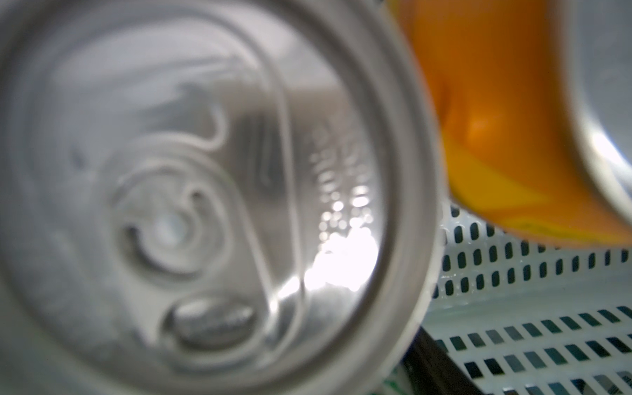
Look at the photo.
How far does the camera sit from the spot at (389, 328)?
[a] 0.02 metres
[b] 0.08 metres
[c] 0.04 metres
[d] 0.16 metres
[b]
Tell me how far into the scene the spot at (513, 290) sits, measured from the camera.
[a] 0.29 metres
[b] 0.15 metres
[b]
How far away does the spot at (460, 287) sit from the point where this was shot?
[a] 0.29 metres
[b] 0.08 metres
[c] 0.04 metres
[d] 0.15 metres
[d]
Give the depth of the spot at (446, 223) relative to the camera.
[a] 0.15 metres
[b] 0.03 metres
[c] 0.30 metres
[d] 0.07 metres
[a]
